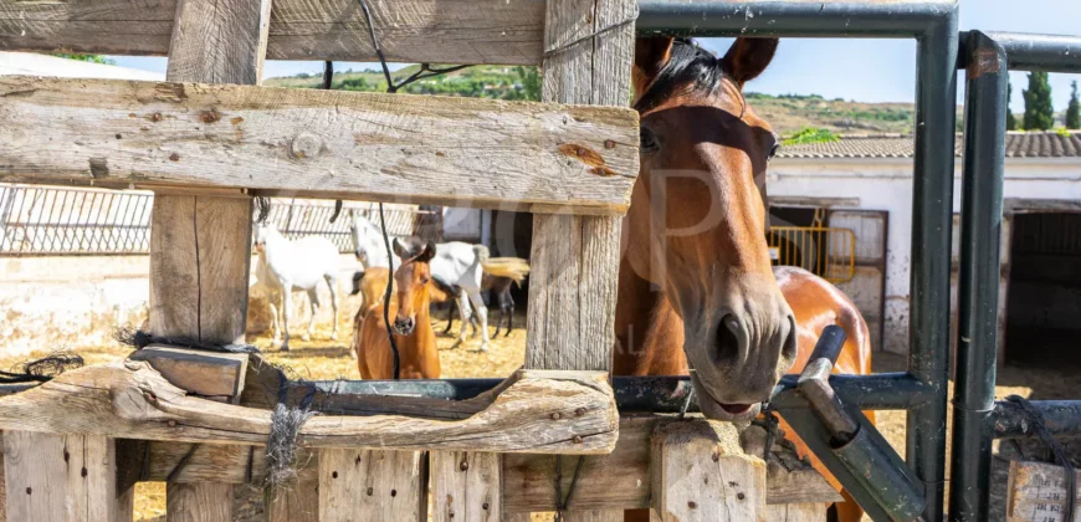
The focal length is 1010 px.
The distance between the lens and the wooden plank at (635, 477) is 1.766 m.
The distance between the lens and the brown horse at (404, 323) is 4.711 m.
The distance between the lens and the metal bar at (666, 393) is 1.818 m.
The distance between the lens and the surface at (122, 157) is 1.589 m.
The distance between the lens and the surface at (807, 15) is 1.789 m.
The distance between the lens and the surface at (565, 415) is 1.619 m.
